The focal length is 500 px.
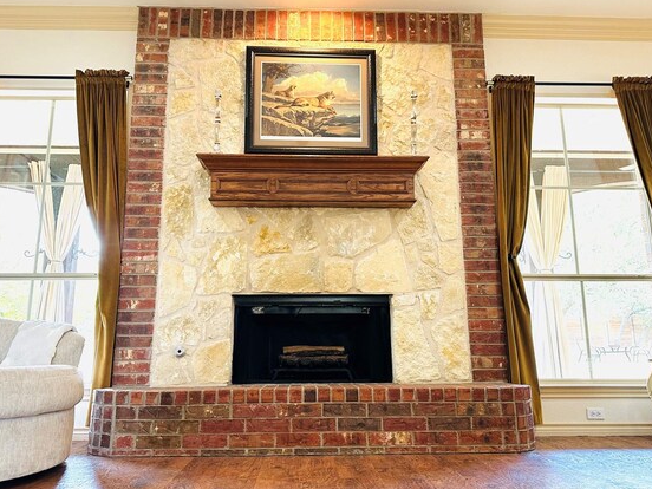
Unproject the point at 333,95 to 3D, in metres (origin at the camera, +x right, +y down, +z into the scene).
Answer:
(0.05, -1.02, 3.37)

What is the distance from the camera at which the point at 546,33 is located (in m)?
3.64

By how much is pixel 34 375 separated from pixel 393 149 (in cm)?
241

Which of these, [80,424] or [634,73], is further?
[634,73]

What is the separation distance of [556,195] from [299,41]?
2.11 m

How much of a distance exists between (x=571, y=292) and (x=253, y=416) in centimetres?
227

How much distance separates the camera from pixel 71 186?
3398 millimetres

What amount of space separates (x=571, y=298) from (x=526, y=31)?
1944mm

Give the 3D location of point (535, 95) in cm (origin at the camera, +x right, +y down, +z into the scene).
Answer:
(150, -107, 358)

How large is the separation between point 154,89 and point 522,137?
8.28ft

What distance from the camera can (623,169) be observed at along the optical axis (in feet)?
11.8

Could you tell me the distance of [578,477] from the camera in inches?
85.0

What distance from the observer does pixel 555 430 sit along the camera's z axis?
3165 millimetres

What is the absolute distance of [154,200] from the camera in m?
3.20

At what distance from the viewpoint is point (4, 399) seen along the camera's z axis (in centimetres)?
196

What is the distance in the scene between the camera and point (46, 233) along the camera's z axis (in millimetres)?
3331

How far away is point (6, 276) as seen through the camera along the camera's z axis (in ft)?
10.7

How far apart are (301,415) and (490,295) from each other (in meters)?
1.42

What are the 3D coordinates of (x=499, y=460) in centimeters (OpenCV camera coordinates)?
(85, 106, 251)
